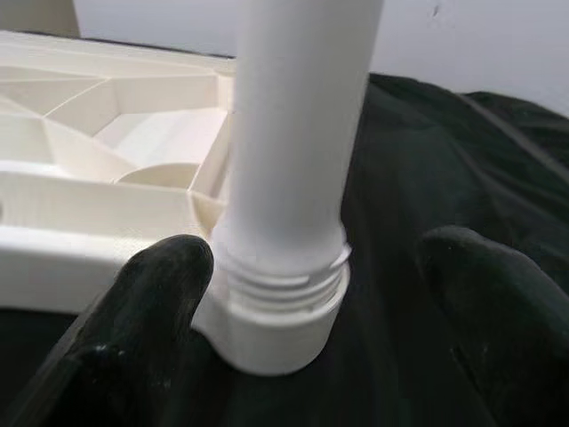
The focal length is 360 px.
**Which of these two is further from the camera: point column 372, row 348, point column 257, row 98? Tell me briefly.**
Probably point column 372, row 348.

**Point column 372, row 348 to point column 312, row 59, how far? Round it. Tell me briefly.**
Around 0.12 m.

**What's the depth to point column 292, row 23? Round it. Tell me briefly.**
Around 0.08 m.

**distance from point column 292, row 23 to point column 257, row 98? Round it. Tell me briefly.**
Best guess: 0.02 m.

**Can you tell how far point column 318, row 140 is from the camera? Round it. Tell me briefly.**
That's 0.09 m.

